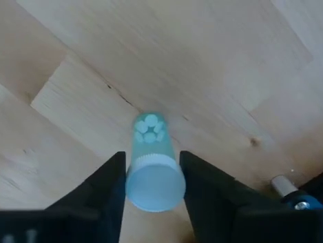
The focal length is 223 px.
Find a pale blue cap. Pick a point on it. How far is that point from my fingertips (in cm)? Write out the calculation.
Where the fingertips would meet: at (157, 161), depth: about 10.9 cm
Pale blue cap: at (154, 176), depth: about 8.9 cm
Ahead = object depth - fingertip depth = 8.9 - 10.9 = -2.0 cm
Right of the fingertips: about -0.3 cm
Down from the fingertips: about 0.3 cm
Straight-line distance = sqrt(ahead^2 + right^2 + down^2) = sqrt((-2.0)^2 + (-0.3)^2 + 0.3^2) = 2.0 cm
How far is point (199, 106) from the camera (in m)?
0.144
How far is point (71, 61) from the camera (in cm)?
13.4
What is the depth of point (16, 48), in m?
0.132
